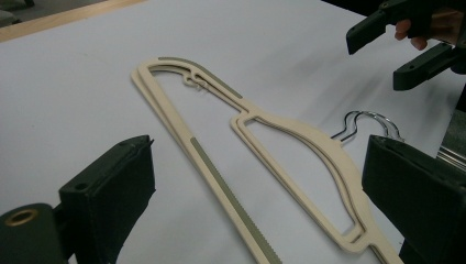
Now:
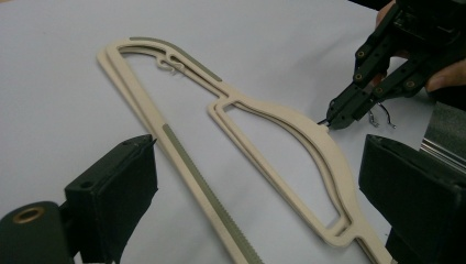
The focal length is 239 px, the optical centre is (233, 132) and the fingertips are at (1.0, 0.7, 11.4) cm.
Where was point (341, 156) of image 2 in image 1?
[353, 168]
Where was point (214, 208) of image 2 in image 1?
[239, 215]
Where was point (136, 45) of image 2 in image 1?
[164, 64]
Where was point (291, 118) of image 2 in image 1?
[306, 132]
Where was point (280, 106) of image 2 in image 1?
[296, 120]
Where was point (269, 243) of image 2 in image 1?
[289, 247]
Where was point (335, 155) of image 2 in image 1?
[348, 167]
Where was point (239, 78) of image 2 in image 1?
[256, 94]
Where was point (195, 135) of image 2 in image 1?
[219, 147]
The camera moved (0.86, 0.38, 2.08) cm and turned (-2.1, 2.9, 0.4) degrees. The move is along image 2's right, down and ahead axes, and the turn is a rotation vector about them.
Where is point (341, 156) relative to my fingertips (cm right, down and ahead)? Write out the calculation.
Match in image 1: (353, 168)
Lens distortion: small
With the camera's turn undone = (353, 168) rotated by (2.1, -2.9, -0.4) degrees = (338, 158)
Disparity in x = 338 - 341 = -3 px, too small to triangulate
Depth ≈ 20.6 cm
Right of the camera = (x - centre x) × depth / focal length = (341 - 233) × 20.6 / 239 = 9.3 cm
Down from the camera = (y - centre y) × depth / focal length = (156 - 132) × 20.6 / 239 = 2.1 cm
From the fingertips = (right, down, depth) - fingertips = (9.3, 2.1, 20.6) - (1.0, 0.7, 11.4) = (8.3, 1.4, 9.2) cm
Between the fingers? no
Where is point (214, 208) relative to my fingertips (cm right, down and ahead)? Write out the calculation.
Match in image 1: (239, 215)
Lens distortion: small
With the camera's turn undone = (239, 215) rotated by (2.1, -2.9, -0.4) degrees = (227, 205)
Disparity in x = 227 - 214 = 13 px
Pixels from centre = 227 - 233 = -6 px
Depth = (focal length × move right - pixels from centre × move ahead) / disparity = (239 × 0.86 - (-6) × 2.08) / 13 = (205.54 - (-12.48)) / 13 = 218.02 / 13 = 16.8 cm
Right of the camera = (x - centre x) × depth / focal length = (214 - 233) × 16.8 / 239 = -1.3 cm
Down from the camera = (y - centre y) × depth / focal length = (208 - 132) × 16.8 / 239 = 5.3 cm
From the fingertips = (right, down, depth) - fingertips = (-1.3, 5.3, 16.8) - (1.0, 0.7, 11.4) = (-2.3, 4.6, 5.4) cm
Between the fingers? no
